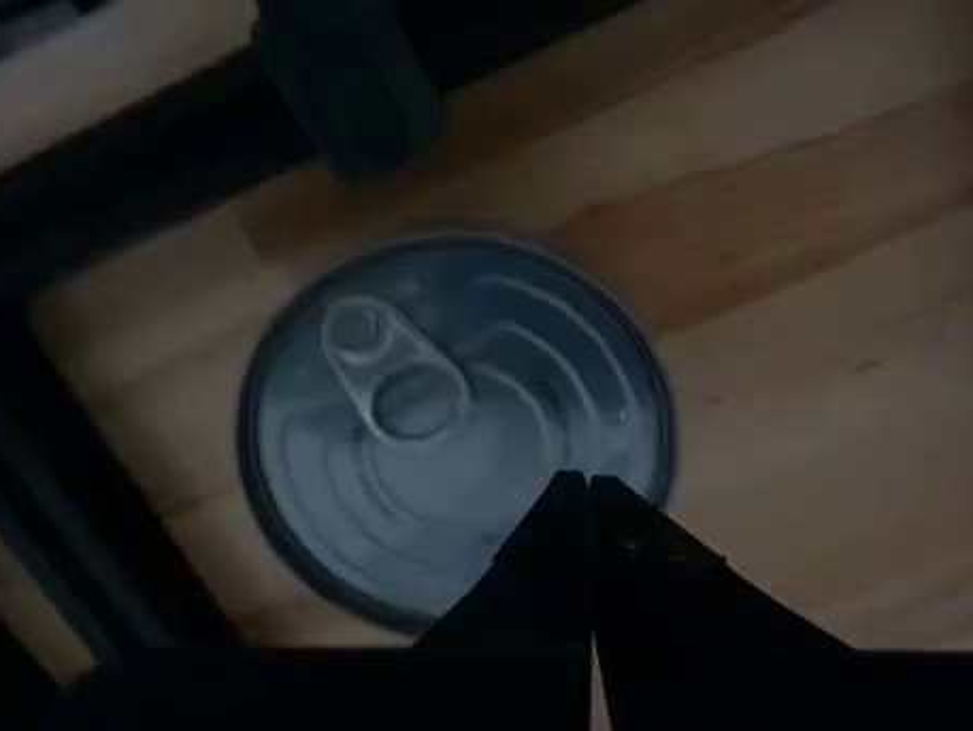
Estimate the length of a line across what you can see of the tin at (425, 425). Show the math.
True span ≈ 9.2 cm
Opposite edges: (253, 517), (628, 319)
Span in pixels = √((628 − 253)² + (517 − 319)²) = 424 px
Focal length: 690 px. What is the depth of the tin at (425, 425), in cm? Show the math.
Distance = focal length × true span / span in pixels = 690 × 9.2 / 424 = 15.0 cm
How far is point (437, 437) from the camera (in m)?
0.14
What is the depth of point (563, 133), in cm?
14.2
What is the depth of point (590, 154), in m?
0.14
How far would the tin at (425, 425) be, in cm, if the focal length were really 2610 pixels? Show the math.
Distance = focal length × true span / span in pixels = 2610 × 9.2 / 424 = 56.6 cm
